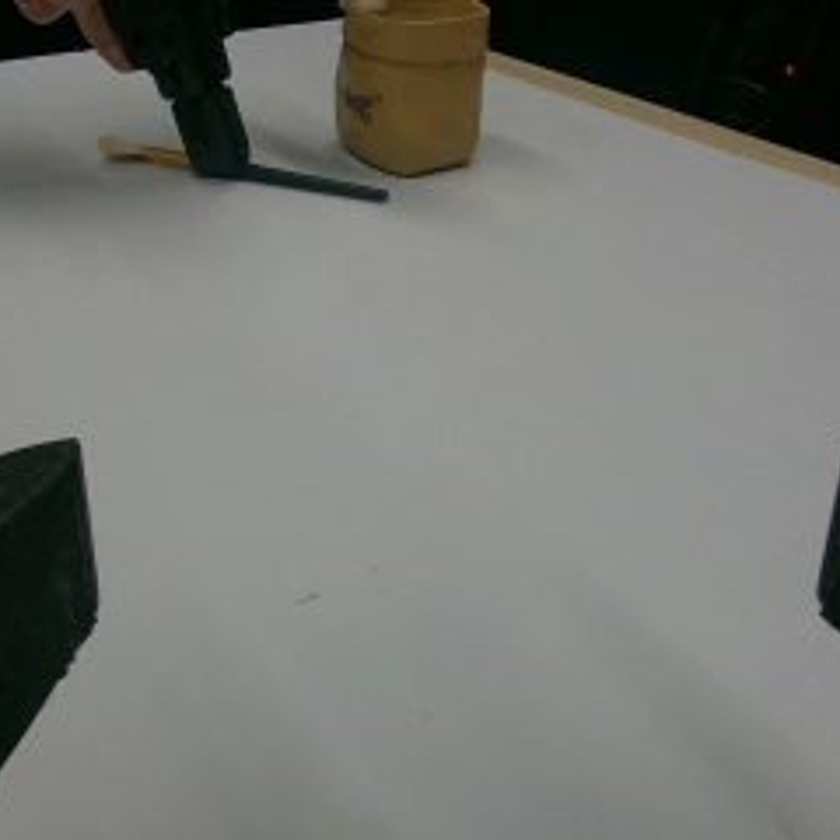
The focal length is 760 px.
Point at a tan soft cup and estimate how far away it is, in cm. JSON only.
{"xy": [411, 78], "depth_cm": 37.1}
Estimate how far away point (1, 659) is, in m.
0.070
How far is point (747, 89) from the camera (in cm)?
181.6
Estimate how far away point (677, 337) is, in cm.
28.8
